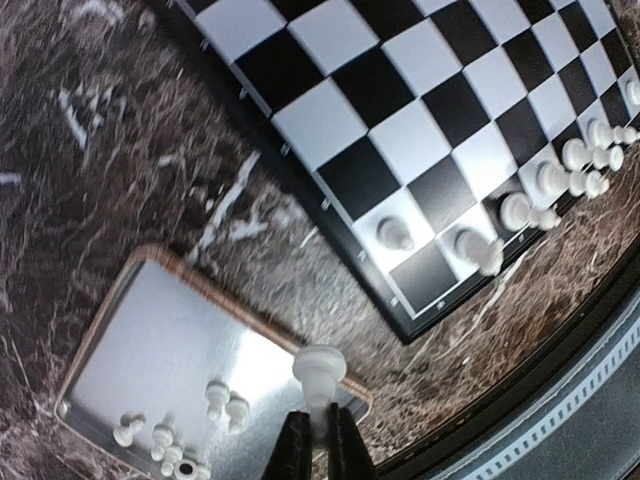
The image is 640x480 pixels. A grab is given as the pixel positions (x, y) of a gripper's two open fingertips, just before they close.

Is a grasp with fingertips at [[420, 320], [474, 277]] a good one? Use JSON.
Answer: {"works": false, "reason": "finger_hits_object"}

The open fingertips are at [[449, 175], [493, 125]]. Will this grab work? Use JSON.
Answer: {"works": false, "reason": "misses"}

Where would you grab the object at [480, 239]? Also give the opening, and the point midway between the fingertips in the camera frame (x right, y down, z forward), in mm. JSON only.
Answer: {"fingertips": [[458, 274], [487, 219]], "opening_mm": 32, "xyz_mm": [84, 3, 164]}

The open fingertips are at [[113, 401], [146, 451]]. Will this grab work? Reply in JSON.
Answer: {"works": true}

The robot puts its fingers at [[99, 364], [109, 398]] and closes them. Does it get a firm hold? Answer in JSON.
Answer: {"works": false, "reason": "misses"}

